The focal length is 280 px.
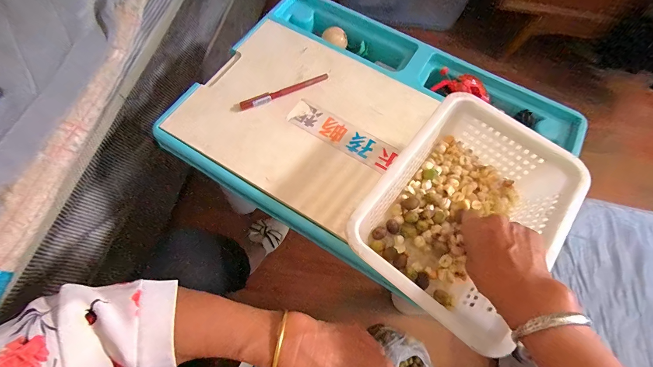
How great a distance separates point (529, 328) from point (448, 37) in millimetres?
1151

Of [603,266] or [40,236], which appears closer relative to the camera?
[40,236]

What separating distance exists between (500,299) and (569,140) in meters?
0.380

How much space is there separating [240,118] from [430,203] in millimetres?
322

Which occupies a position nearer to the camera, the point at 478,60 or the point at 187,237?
the point at 187,237

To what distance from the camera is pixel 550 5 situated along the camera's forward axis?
36.23 inches

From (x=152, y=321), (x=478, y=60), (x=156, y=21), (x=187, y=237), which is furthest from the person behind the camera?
(x=478, y=60)

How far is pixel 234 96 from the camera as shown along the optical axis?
0.468m

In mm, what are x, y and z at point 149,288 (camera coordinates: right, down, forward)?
(-177, 105, 280)

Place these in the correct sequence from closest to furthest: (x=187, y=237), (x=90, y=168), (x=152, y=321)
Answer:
(x=152, y=321) < (x=90, y=168) < (x=187, y=237)

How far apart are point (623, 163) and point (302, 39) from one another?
1.259 m

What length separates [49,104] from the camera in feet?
1.510

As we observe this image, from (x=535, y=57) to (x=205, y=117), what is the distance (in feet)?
3.918

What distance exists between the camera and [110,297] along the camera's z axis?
260 millimetres

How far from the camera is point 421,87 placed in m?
0.514

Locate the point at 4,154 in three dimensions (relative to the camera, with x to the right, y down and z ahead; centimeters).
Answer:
(-45.5, -4.1, 39.6)

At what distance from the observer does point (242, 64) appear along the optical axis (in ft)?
1.594

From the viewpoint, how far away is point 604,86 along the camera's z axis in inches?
38.97

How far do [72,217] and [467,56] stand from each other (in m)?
1.320

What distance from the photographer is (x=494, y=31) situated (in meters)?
1.034

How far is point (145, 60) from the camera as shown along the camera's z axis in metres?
0.537

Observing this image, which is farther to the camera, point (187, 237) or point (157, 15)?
point (187, 237)

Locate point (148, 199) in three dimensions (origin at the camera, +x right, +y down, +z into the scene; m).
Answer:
(-0.384, 0.034, 0.603)
